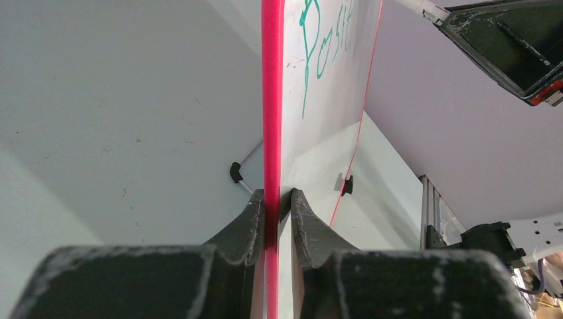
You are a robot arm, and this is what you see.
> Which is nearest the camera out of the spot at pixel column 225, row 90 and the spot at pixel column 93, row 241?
The spot at pixel column 93, row 241.
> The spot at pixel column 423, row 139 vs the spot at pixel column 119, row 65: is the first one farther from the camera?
Yes.
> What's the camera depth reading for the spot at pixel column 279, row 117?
About 100 mm.
